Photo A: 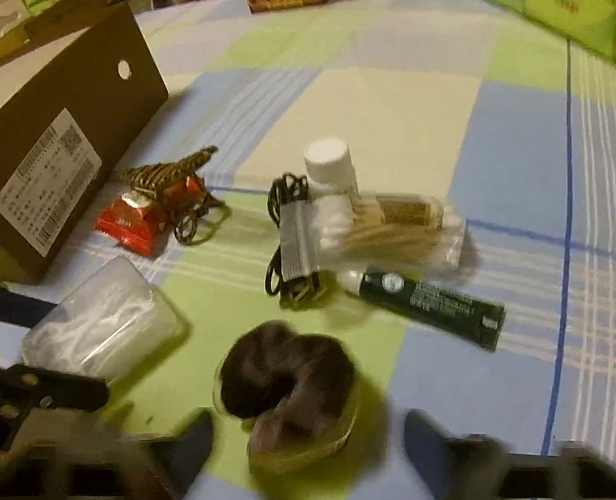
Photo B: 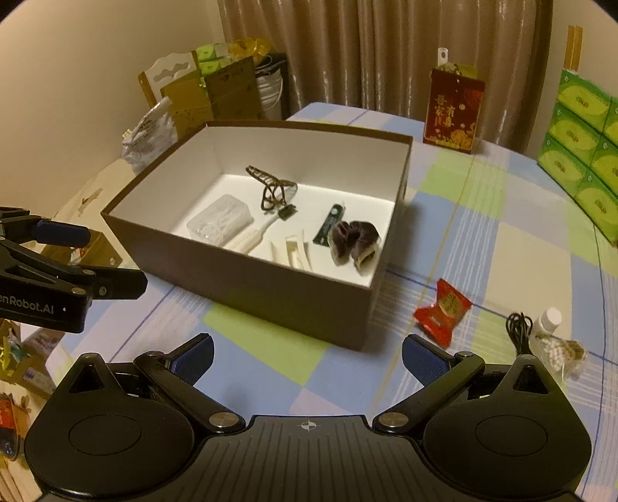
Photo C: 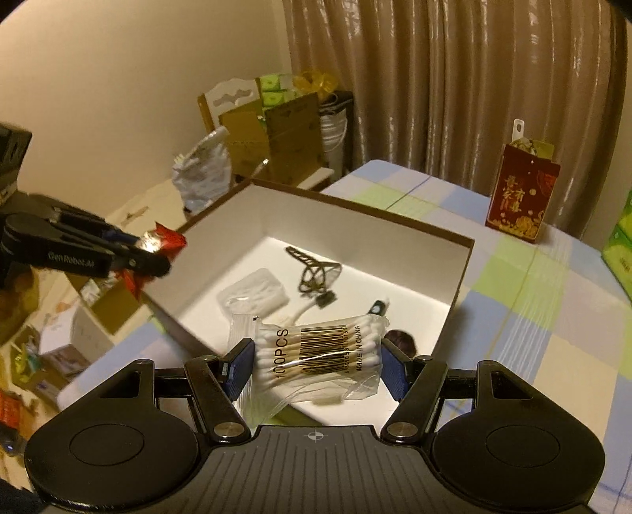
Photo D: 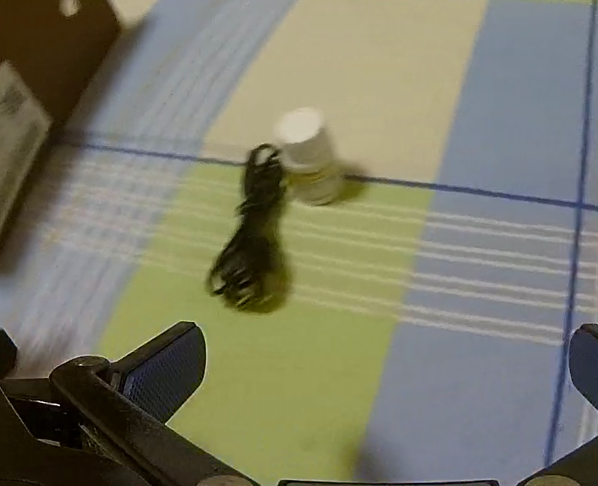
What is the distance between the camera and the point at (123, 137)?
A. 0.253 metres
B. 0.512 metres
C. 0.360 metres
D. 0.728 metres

C

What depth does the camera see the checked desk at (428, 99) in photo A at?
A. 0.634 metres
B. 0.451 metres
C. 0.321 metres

C

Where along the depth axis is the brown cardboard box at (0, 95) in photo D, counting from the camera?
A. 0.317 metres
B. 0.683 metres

A

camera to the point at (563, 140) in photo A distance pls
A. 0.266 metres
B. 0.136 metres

A

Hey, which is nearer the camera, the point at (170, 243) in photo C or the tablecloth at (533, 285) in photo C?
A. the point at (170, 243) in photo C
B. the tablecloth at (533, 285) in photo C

A

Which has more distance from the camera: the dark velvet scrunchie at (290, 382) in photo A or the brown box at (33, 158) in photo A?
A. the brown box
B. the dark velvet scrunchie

A

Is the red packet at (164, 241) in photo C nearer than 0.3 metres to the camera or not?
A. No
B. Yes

B

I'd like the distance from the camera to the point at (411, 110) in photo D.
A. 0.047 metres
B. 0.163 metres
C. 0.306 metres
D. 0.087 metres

C

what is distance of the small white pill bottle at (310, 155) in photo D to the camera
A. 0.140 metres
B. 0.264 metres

B

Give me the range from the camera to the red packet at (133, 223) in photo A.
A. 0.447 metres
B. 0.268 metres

B

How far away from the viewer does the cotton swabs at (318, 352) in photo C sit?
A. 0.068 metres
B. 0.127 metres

B

